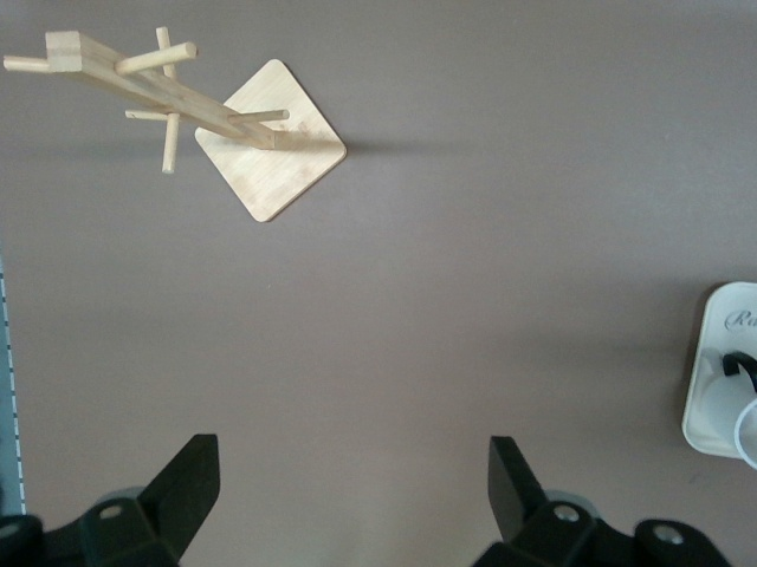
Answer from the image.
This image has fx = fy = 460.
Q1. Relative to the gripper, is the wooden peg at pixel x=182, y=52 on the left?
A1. yes

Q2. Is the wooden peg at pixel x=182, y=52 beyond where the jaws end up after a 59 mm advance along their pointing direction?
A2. yes

